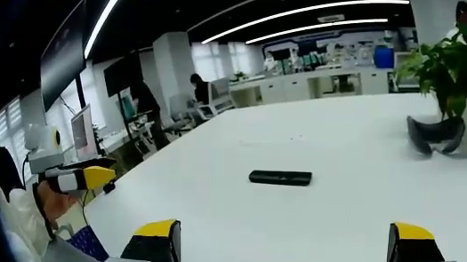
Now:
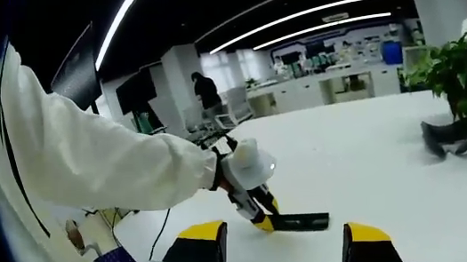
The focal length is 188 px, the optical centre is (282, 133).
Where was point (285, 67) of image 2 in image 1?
[275, 63]
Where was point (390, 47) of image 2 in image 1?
[382, 51]
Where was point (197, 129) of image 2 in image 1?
[181, 117]
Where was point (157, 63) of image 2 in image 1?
[149, 49]
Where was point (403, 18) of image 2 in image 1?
[399, 26]
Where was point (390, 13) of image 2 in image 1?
[387, 20]
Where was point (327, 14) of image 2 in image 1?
[323, 14]
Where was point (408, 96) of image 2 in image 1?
[396, 96]
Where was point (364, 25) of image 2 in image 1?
[359, 29]
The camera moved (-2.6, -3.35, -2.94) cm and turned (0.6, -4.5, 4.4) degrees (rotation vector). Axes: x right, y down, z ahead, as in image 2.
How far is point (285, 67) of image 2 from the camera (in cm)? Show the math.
In image 1: (275, 63)
Lens distortion: small
Corrected for the turn = (275, 63) rotated by (-0.6, 4.5, -4.4) degrees = (285, 65)
Shift in y = 65 − 67 = -2 px, too small to triangulate
Depth ≈ 465.8 cm
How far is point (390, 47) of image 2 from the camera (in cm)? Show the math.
In image 1: (382, 51)
Lens distortion: too large to triangulate
Depth ≈ 214.3 cm
